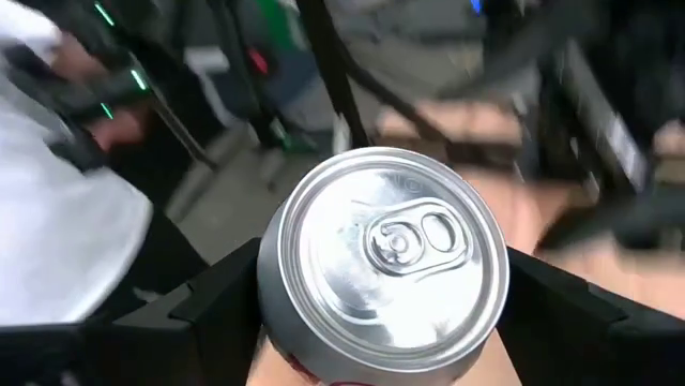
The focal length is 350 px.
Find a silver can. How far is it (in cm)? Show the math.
Location: (383, 262)
Opposite edges: (258, 266), (507, 266)
Span in pixels = 507 - 258 = 249 px
Real span: about 6.0 cm
Distance from the camera = focal length * real span / span in pixels = 350 * 6.0 / 249 = 8.4 cm
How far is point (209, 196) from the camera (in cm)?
219.2
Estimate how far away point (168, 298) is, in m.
0.07
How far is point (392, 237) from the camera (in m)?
0.08
